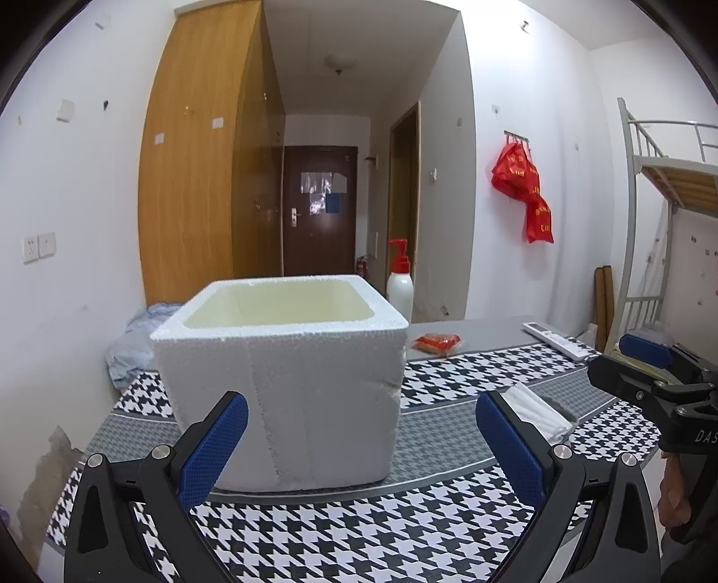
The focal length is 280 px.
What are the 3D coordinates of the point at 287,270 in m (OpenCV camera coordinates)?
(-1.049, -0.598, 3.833)

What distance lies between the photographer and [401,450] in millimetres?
270

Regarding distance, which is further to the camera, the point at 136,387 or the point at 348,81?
the point at 348,81

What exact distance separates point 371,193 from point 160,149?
2879 mm

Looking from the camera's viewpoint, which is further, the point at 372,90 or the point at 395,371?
the point at 372,90

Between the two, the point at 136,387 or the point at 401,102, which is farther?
the point at 401,102

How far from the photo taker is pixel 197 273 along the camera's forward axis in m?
1.278

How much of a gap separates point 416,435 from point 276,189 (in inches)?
128.47

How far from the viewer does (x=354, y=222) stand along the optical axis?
3.803m

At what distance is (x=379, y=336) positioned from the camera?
0.175 meters

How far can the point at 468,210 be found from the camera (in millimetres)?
1400

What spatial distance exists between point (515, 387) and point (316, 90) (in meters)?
3.465

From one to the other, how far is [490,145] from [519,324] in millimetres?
1174

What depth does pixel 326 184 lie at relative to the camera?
3.553m

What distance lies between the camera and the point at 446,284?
1727 millimetres

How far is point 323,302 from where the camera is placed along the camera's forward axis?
1.053 ft

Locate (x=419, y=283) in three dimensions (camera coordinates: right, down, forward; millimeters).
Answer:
(467, -230, 2169)

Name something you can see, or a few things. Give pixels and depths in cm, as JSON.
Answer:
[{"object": "folded white cloth", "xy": [538, 411], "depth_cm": 26.9}, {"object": "desk", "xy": [448, 453], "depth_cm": 26.2}]
